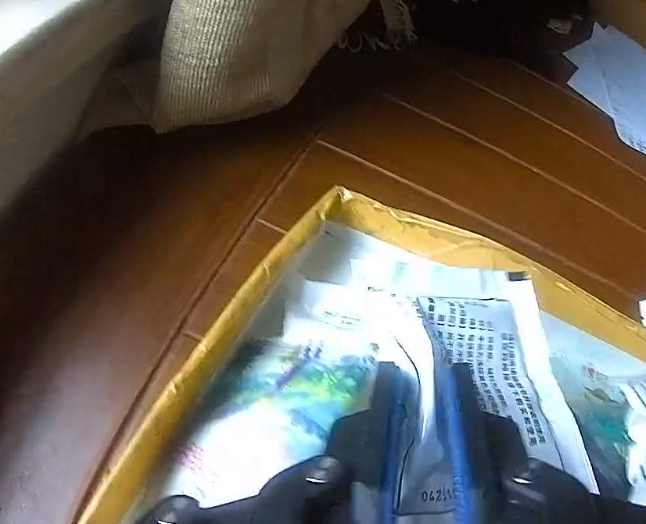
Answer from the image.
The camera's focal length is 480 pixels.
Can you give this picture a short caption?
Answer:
Gripper reaching into a box of packets
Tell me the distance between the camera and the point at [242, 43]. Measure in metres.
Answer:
About 0.189 m
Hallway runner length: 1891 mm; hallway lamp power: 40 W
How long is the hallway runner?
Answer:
1891 mm
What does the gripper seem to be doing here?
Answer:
It seems to be picking up or putting down a white printed packet in a box.
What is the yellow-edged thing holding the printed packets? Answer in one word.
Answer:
Box
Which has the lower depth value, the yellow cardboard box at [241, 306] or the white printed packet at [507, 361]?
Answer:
The white printed packet
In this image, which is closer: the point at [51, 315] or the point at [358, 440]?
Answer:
The point at [358, 440]
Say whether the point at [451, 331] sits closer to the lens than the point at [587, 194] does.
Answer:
Yes
